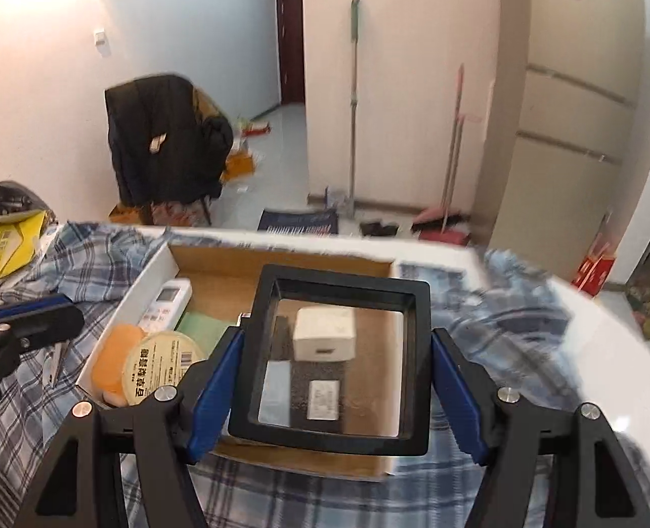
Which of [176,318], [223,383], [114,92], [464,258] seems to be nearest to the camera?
[223,383]

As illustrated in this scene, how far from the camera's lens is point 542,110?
30.62 inches

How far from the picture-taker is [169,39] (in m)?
1.714

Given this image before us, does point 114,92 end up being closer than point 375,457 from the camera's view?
No

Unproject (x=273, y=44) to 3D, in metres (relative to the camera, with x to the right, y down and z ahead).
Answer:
(-0.702, -2.898, 3.335)

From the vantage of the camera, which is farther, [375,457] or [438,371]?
[375,457]

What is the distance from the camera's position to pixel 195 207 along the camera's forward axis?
1.749 meters

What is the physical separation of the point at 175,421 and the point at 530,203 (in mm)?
1296

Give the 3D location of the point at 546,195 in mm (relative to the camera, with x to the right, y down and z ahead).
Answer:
(860, -258, 964)

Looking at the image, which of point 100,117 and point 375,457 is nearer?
point 375,457

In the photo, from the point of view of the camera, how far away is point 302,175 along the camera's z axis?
217.7 centimetres

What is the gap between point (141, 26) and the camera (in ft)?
4.565

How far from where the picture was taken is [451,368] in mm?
90

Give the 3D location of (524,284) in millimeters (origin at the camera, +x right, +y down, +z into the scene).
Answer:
(202, 23, 268)

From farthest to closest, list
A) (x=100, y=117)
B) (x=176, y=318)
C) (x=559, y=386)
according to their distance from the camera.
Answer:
1. (x=100, y=117)
2. (x=176, y=318)
3. (x=559, y=386)

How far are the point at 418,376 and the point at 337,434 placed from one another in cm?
3.5

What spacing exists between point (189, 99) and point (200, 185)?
0.434 meters

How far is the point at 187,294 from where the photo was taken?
0.280 metres

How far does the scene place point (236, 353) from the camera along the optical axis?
10.4 centimetres

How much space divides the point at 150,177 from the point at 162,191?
9.5 centimetres

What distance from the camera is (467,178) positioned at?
4.820 ft

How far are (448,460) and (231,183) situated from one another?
2215mm

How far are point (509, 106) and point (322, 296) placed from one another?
1251mm
